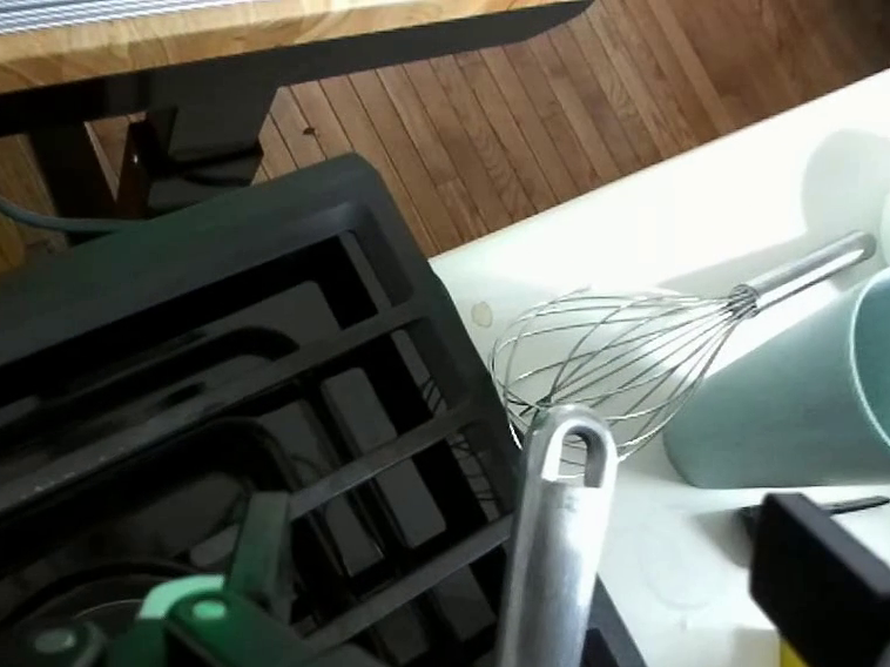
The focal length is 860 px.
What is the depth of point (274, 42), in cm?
52.7
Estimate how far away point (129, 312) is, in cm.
33.8
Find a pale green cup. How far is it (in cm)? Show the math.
Pixel: (803, 388)
Opposite edges: (836, 298), (842, 486)
Size in the image = √((842 - 836)² + (486 - 298)²) = 188 px
True size ≈ 7.6 cm
Distance from the camera = focal length · true size / size in the image = 860 · 7.6 / 188 = 34.8 cm
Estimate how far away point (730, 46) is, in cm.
185.4
